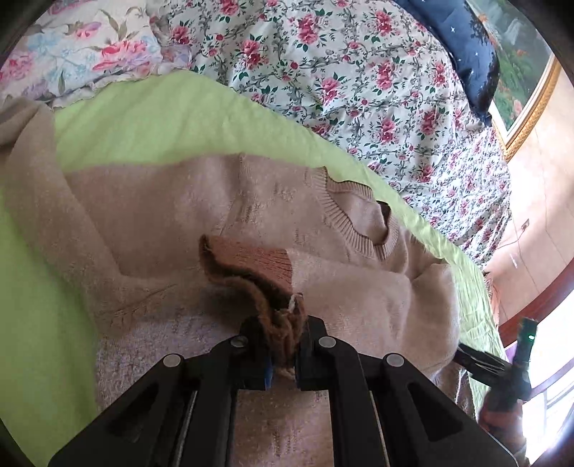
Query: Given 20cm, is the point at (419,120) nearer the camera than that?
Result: no
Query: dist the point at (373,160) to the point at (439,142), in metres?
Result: 0.162m
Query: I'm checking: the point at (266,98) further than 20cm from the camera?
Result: yes
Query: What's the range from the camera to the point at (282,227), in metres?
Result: 0.202m
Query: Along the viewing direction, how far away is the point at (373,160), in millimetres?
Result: 420mm
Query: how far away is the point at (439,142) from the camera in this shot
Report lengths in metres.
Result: 0.353m
